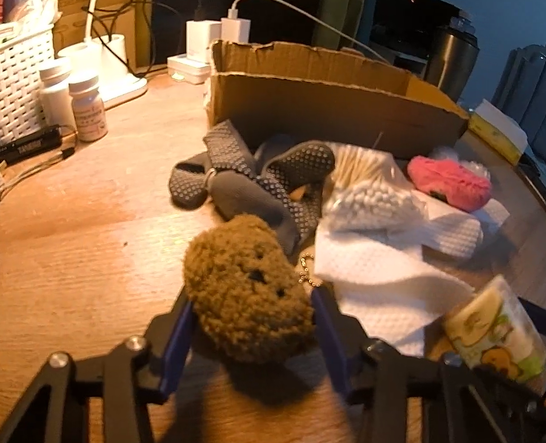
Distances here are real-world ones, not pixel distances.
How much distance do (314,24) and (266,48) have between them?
29.40 inches

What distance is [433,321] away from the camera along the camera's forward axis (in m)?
0.138

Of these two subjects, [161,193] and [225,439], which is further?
[161,193]

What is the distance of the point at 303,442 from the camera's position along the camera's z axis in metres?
0.090

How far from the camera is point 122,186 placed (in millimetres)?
172

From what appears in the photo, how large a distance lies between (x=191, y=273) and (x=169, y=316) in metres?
0.021

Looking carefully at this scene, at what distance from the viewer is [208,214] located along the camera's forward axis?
16.8 cm

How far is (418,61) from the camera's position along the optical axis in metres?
1.074

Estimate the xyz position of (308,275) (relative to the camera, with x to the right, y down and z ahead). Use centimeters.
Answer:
(2.0, 3.0, 14.9)

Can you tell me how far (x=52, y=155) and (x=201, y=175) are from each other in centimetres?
15.1

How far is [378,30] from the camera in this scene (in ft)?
4.064

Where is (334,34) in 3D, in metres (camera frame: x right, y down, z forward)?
(0.231, -0.666, 0.789)

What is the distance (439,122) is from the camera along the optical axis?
215 millimetres

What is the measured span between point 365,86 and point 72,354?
38.4 centimetres

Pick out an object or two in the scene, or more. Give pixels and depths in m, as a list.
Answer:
- brown plush bear (245,289): 0.099 m

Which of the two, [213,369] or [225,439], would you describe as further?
[213,369]

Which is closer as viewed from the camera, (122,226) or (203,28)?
(122,226)

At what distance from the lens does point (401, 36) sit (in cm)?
135.4
